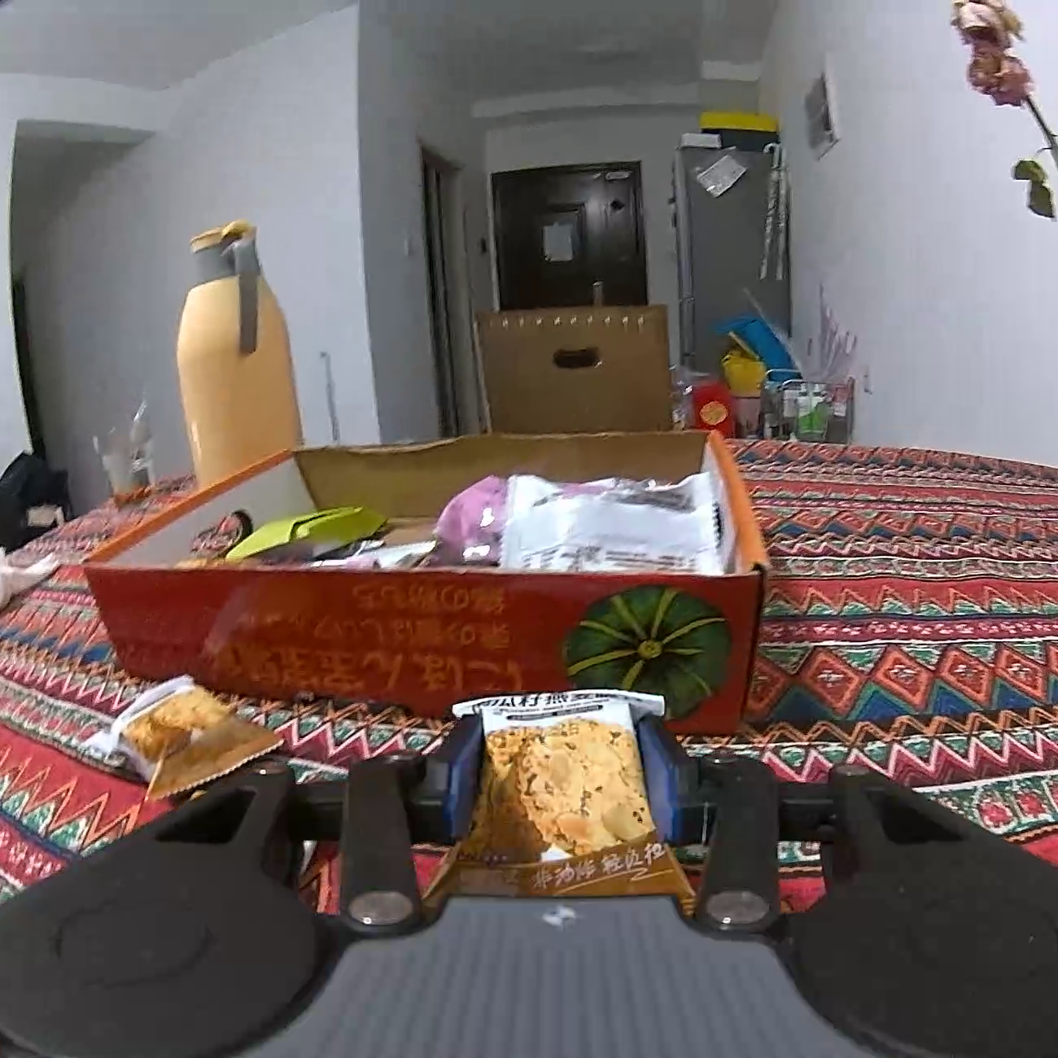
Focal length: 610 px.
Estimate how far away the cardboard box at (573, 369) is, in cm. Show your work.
Physical size ≈ 36.4 cm
Opposite edges: (483, 372), (669, 367)
Size in pixels = √((669 − 483)² + (372 − 367)²) = 186 px
Distance = focal length × physical size / size in pixels = 610 × 36.4 / 186 = 119.4 cm
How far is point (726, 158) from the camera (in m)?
2.299
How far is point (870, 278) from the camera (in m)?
1.485
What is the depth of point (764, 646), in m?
0.274
